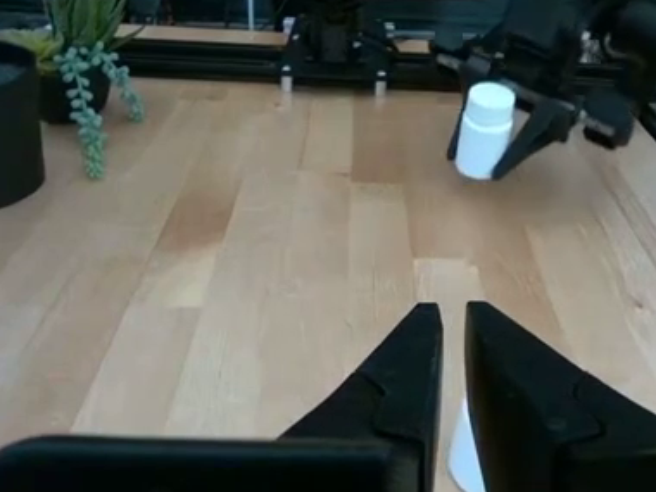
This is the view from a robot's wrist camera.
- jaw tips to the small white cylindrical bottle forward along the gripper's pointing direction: 331 mm
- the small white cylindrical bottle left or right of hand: right
